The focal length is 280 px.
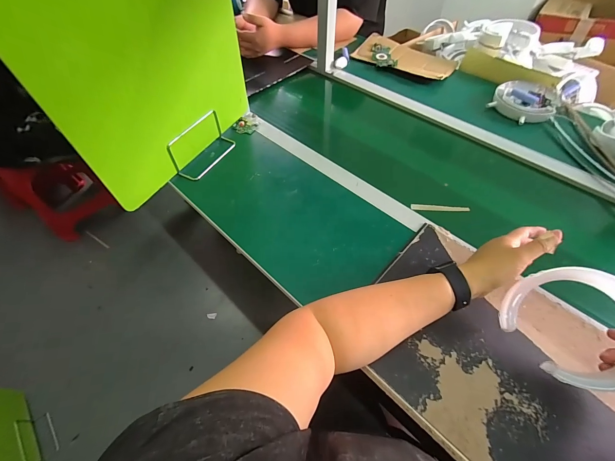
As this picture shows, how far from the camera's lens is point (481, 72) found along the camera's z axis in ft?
2.780

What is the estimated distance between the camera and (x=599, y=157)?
0.616 metres

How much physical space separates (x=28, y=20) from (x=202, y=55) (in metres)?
0.259

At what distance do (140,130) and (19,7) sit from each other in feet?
0.653

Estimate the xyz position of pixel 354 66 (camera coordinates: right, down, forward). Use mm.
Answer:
(147, -516, 876)

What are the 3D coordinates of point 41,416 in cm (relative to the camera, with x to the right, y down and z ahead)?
(-95.7, 66.8, 100.3)

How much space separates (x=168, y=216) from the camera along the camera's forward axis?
1.405 metres

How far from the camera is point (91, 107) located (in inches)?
16.01

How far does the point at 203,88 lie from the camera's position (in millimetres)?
560

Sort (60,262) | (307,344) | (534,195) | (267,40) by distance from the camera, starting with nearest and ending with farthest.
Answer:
(307,344)
(534,195)
(267,40)
(60,262)

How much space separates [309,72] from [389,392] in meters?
0.890

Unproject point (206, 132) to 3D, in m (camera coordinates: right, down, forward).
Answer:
(-0.227, -0.220, 0.623)

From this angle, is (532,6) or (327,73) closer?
(327,73)

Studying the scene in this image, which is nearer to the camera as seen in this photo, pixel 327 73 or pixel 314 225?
pixel 314 225

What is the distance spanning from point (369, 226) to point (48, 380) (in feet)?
4.427

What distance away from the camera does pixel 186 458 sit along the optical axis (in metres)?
0.152

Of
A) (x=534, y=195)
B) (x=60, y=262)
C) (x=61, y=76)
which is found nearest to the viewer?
(x=61, y=76)

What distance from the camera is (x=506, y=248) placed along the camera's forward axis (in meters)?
0.374

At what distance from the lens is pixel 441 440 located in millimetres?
337

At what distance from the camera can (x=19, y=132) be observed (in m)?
0.979

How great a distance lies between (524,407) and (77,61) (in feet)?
2.408

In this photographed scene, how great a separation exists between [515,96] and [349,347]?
0.794 m
